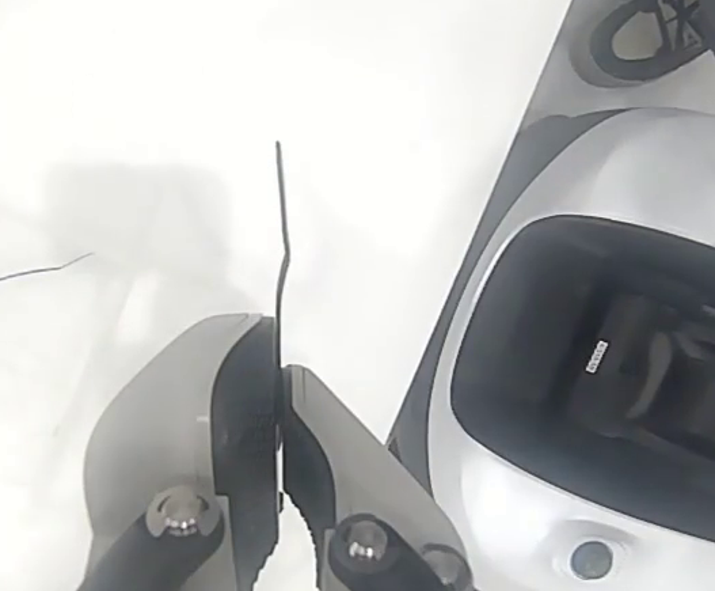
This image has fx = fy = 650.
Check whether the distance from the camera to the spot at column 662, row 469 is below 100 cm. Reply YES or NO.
YES.
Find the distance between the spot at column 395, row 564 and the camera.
8.5 cm.
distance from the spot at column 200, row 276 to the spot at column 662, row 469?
70.4 cm.
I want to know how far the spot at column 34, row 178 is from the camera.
24.0 cm.
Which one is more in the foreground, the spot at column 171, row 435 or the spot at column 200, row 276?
The spot at column 171, row 435.
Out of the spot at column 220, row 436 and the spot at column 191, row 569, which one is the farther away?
The spot at column 220, row 436.
